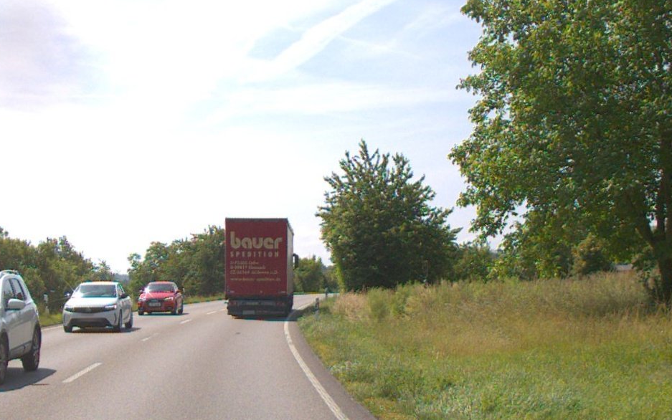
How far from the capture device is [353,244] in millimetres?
69479

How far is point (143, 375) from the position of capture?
18700 millimetres

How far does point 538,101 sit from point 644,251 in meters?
4.20

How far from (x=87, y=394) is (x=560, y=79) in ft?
62.1

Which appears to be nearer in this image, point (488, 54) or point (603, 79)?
point (603, 79)

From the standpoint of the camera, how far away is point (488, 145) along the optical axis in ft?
102

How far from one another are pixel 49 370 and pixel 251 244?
27.2 m

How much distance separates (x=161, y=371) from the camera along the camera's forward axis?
19.5m

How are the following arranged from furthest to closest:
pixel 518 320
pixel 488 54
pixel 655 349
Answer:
pixel 488 54 > pixel 518 320 > pixel 655 349

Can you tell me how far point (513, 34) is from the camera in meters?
28.1

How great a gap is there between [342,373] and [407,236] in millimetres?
49016

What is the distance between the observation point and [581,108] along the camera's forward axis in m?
26.5

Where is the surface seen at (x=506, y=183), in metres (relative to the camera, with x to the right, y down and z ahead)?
(3.74, -0.56, 26.00)

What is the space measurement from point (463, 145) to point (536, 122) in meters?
4.23

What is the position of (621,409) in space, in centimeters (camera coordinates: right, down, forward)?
(295, 198, 1224)

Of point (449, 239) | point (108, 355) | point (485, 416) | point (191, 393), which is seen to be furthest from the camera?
point (449, 239)

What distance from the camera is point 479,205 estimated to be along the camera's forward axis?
29.8 metres

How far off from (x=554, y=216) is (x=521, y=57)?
3670mm

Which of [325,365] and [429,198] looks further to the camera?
[429,198]

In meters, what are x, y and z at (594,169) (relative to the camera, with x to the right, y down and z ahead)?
(5.67, -0.83, 26.25)

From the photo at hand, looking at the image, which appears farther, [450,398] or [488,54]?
[488,54]

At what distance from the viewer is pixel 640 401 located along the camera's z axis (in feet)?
39.9

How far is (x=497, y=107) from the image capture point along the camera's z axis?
28.7 meters
